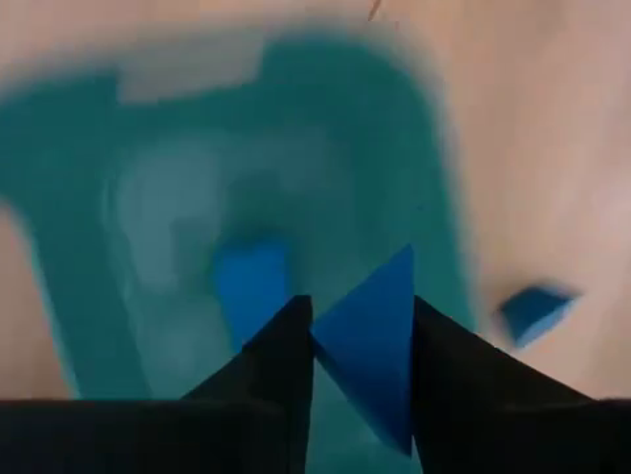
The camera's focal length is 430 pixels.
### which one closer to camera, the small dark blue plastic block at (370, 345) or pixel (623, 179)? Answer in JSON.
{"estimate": "small dark blue plastic block at (370, 345)"}

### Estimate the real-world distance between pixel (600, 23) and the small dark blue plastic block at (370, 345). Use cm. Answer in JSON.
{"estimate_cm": 31.9}

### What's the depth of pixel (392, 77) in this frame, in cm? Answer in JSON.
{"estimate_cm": 22.3}

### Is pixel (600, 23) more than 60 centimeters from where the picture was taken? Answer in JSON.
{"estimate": false}

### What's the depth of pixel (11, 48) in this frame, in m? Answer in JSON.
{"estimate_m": 0.212}

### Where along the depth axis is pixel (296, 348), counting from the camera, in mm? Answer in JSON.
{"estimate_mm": 75}

